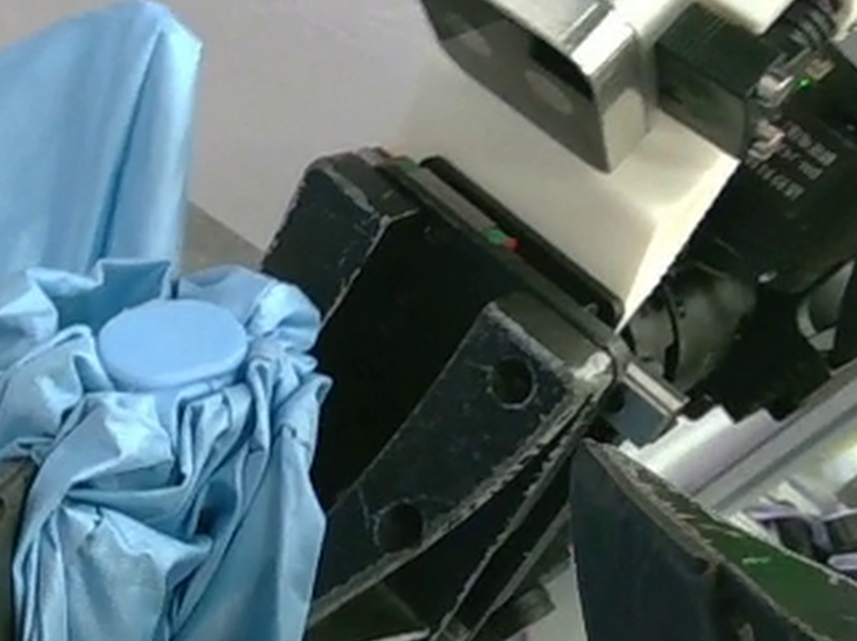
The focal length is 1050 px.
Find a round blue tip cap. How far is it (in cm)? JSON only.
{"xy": [164, 345], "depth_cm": 15.1}
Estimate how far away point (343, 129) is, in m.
0.761
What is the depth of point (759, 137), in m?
0.158
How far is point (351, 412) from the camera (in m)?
0.205
